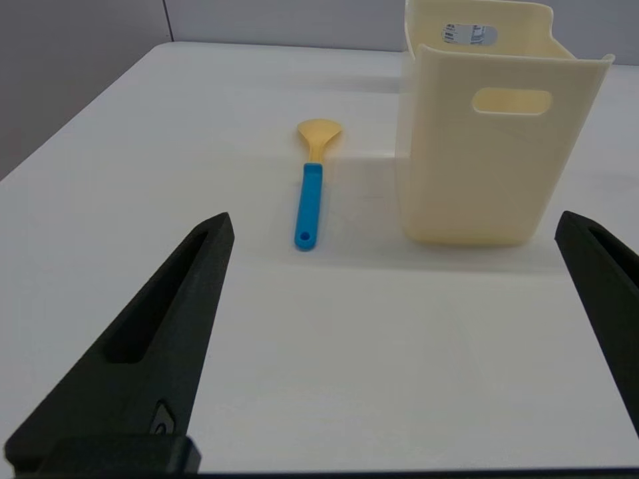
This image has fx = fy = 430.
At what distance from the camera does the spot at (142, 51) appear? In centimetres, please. It's about 60.2 cm away.
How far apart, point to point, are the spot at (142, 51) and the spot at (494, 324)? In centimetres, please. roughly 58.1 cm
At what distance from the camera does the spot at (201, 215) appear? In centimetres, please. I'd estimate 31.0 cm.
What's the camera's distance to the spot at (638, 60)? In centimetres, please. 54.5 cm, roughly.
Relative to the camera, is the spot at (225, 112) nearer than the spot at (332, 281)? no
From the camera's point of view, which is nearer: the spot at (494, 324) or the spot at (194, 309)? The spot at (194, 309), I think.
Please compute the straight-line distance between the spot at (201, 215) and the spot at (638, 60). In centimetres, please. Just about 61.6 cm.
